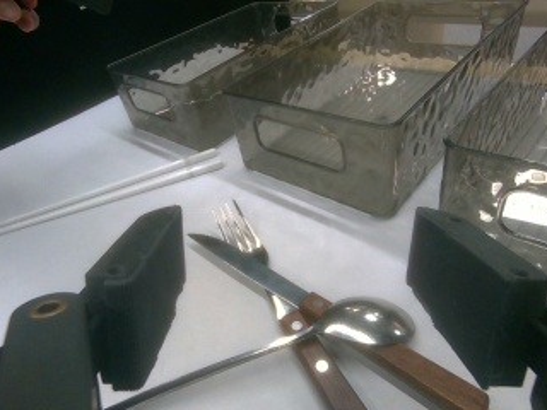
What's the distance to the surface at [405, 82] from the camera position? It's about 43.0cm away.
Would the surface at [282, 233] be farther from the viewpoint than the surface at [33, 89]? no
Let me know the depth of the surface at [171, 178]. About 35.3cm.
Work out how far the surface at [265, 19] is from the camera's viewpoint. That's 55.8cm.
